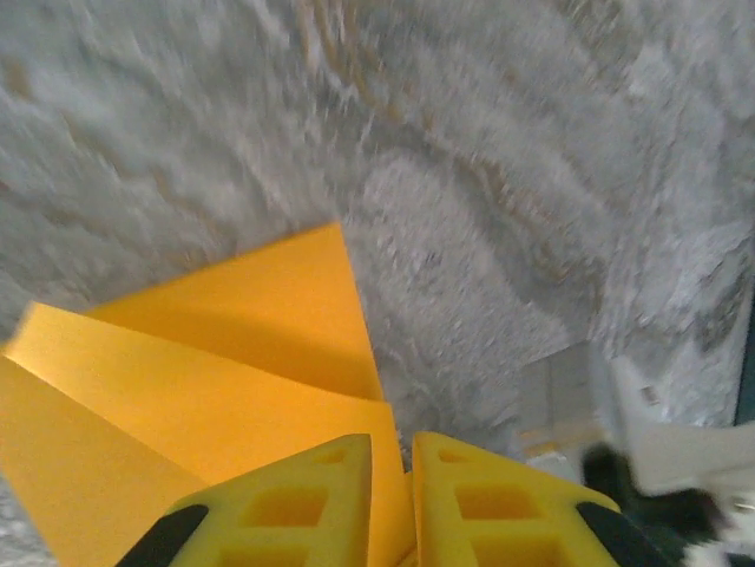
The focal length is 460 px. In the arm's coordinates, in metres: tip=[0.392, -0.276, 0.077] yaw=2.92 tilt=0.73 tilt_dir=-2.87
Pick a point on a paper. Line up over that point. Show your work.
Paper: at (214, 378)
Going straight down, the gripper lands at: (273, 385)
Gap right in the picture ~ -0.018 m
Gap up in the picture ~ 0.005 m
Picture right, in the arm's axes = (cos(yaw), sin(yaw)) = (cos(2.92), sin(2.92)) = (-0.976, 0.220)
Picture up, in the arm's axes = (-sin(yaw), cos(yaw)) = (-0.220, -0.976)
Move = gap right * picture right + gap up * picture up = -0.018 * (-0.976, 0.220) + 0.005 * (-0.220, -0.976) = (0.016, -0.009) m
New position = tip + move = (0.392, -0.276) + (0.016, -0.009) = (0.408, -0.285) m
Distance to move = sqrt(0.016**2 + (-0.009)**2) = 0.018 m
Lined up to begin with (within 0.02 m)? 0.018 < 0.02, so yes
